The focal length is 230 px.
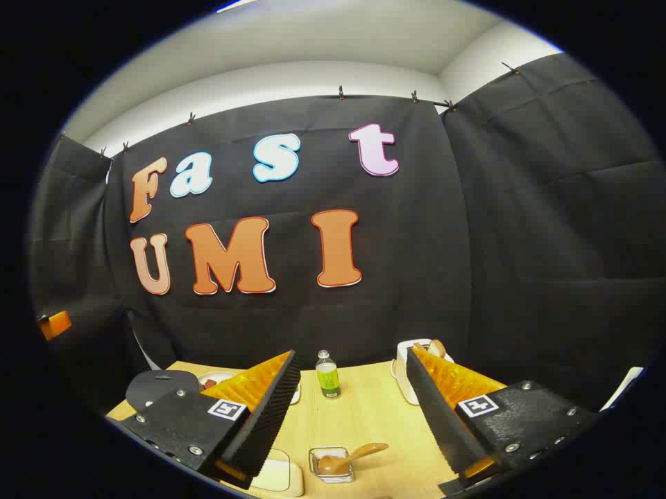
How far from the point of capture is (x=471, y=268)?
0.805 meters

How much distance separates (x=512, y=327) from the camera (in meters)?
0.558

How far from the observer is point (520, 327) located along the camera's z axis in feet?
1.710

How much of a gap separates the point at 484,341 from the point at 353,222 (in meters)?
0.780

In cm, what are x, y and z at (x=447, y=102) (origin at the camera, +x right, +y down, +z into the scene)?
(57.1, -88.1, 78.5)

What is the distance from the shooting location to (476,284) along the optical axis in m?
0.772

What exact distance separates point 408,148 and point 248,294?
0.946m

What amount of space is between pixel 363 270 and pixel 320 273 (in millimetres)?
159

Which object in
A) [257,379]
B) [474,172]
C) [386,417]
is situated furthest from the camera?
[474,172]

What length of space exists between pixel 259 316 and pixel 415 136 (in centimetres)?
108.6

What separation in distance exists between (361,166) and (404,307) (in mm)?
654

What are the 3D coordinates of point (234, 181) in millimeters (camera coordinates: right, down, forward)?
(-395, -305, 783)

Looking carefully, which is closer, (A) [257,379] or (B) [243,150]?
(A) [257,379]

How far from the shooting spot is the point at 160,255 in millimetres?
778

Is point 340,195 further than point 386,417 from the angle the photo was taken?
Yes

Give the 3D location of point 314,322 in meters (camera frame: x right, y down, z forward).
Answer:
(-0.074, 0.317, 0.804)

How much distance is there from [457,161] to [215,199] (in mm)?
1076

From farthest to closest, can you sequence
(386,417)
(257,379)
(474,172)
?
1. (474,172)
2. (386,417)
3. (257,379)

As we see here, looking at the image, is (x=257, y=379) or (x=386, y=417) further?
(x=386, y=417)

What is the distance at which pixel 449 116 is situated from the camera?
32.13 inches

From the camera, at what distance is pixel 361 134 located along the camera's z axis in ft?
2.638

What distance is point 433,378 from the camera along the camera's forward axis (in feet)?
0.306

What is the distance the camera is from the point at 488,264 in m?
0.709
